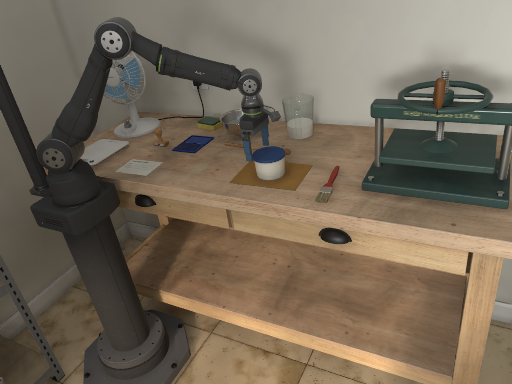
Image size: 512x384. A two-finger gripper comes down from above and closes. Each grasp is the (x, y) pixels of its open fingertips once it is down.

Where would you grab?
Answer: [[318, 187], [337, 188]]

